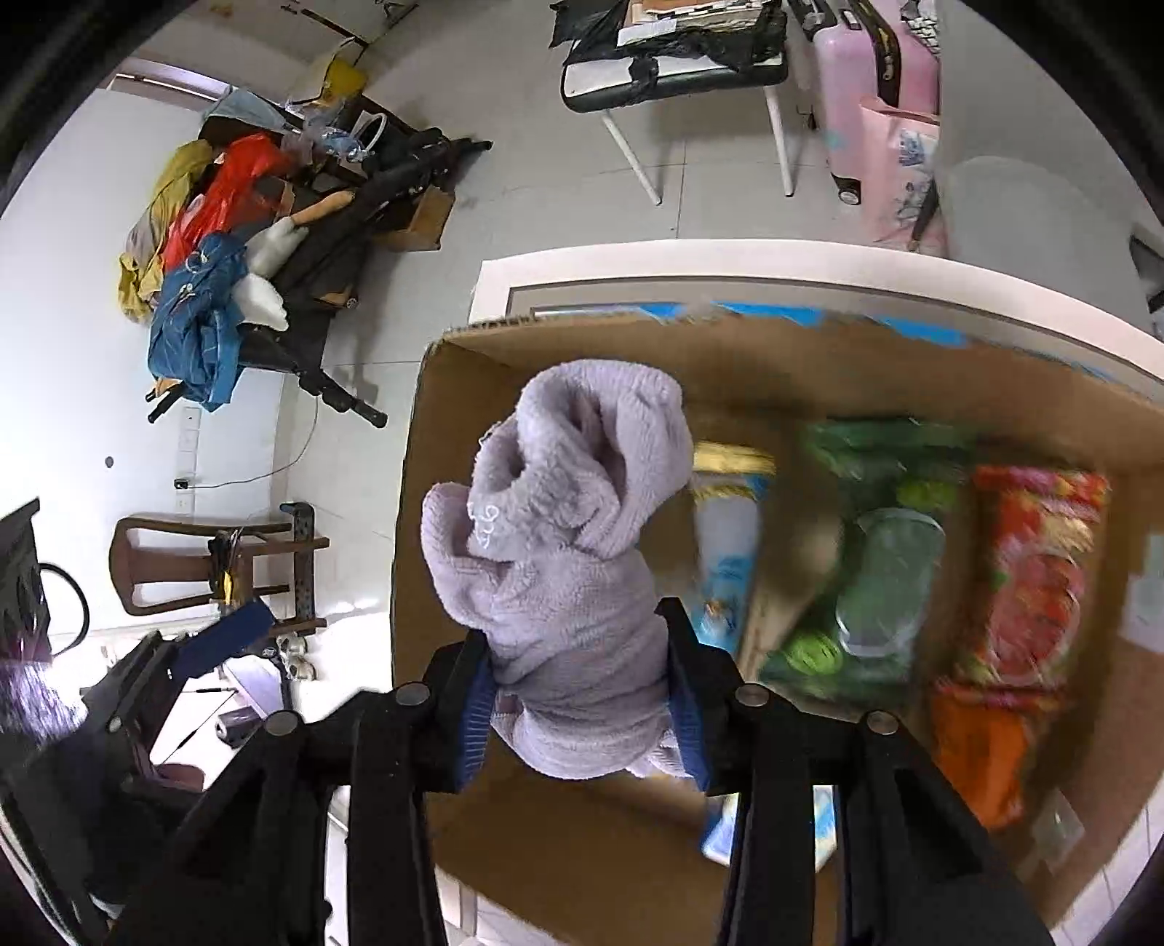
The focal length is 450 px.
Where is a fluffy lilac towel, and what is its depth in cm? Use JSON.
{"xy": [567, 538], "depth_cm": 8.9}
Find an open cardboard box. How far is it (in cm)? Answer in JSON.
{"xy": [466, 829], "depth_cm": 19.3}
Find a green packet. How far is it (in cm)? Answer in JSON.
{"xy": [873, 552], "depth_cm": 14.4}
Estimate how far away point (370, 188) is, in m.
1.102
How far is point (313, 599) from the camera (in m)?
1.703
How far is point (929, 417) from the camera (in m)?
0.138
